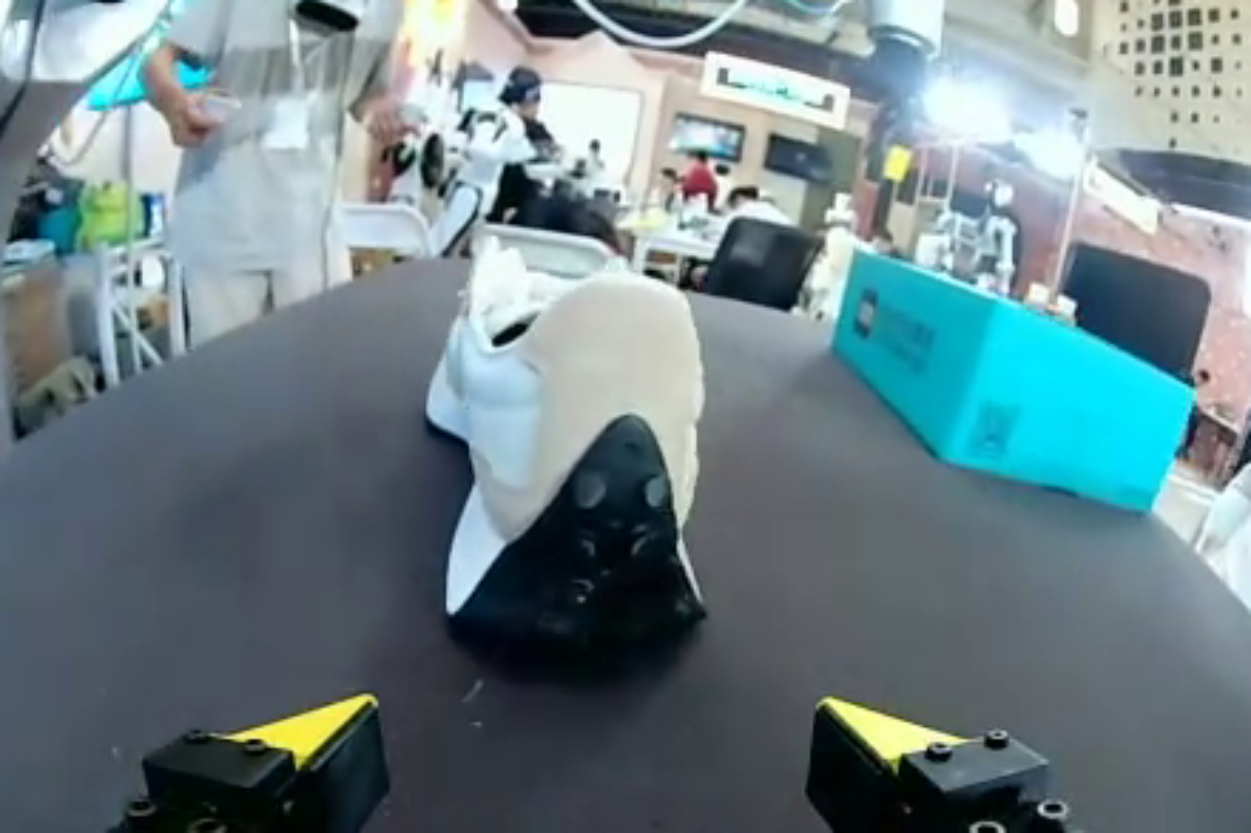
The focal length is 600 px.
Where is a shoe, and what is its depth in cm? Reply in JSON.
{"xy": [570, 382], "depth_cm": 16.5}
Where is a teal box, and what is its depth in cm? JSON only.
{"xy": [1019, 396], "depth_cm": 39.4}
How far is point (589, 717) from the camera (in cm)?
17.7
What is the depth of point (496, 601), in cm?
19.1
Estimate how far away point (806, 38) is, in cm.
471.5
